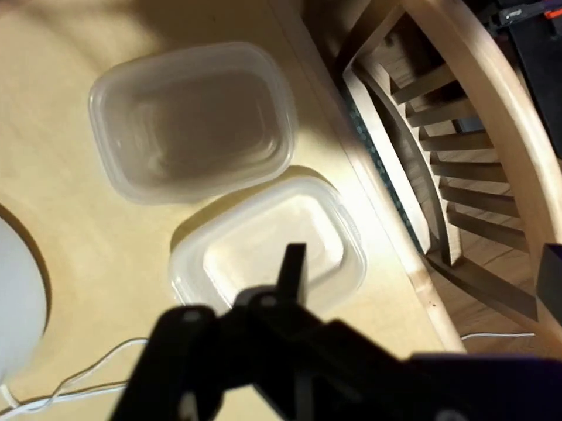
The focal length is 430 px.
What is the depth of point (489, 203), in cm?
57.9
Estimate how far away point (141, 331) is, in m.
0.567
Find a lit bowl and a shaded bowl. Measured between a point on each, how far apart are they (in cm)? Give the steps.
Lit bowl: at (252, 245), depth ≈ 55.1 cm
Shaded bowl: at (195, 126), depth ≈ 51.7 cm
Difference in the image plane ≈ 16.0 cm
Depth difference = 55.1 - 51.7 = 3.4 cm
Distance = √(difference in the image plane² + depth difference²) = √(16.0² + 3.4²) = 16.4 cm
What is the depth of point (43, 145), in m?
0.521
